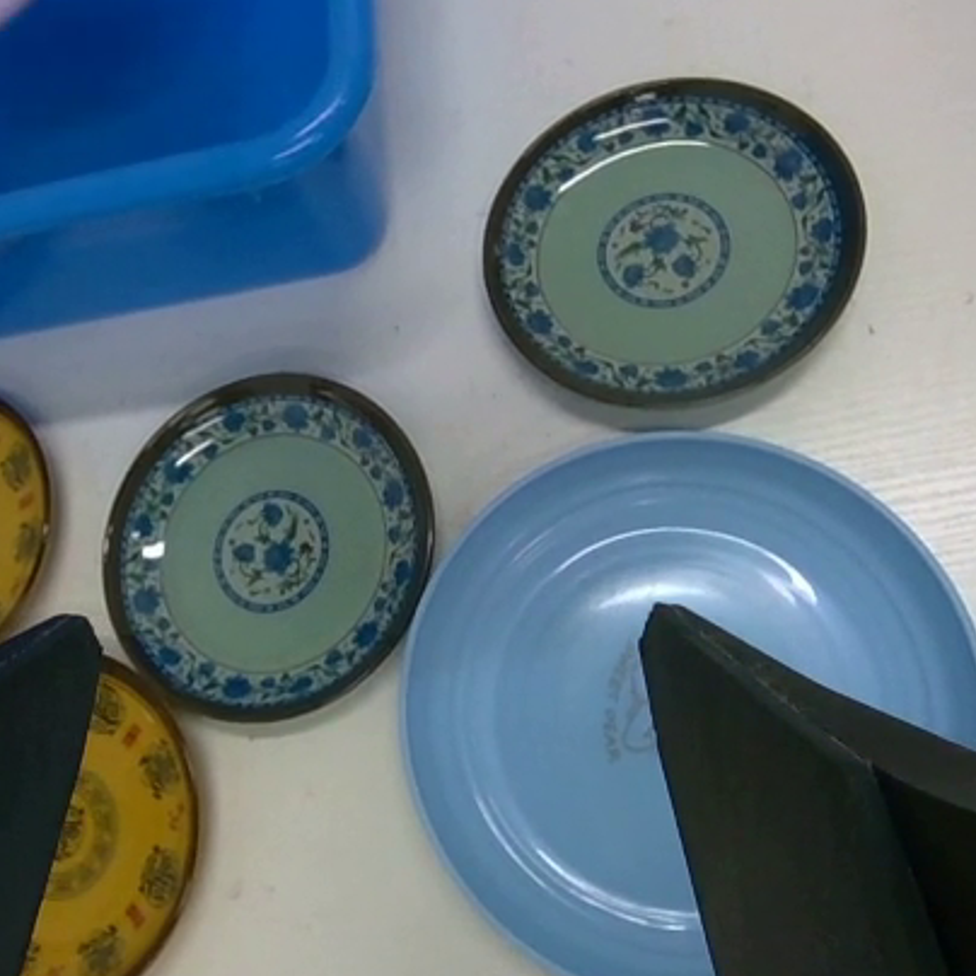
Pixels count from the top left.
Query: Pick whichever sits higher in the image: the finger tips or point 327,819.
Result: the finger tips
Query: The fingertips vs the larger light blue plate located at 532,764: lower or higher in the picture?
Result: higher
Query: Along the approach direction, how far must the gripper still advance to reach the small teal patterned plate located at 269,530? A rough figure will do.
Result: roughly 19 centimeters
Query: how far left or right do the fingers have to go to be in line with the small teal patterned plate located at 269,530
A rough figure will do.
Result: left: 5 centimeters
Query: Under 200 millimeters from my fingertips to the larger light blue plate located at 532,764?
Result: no
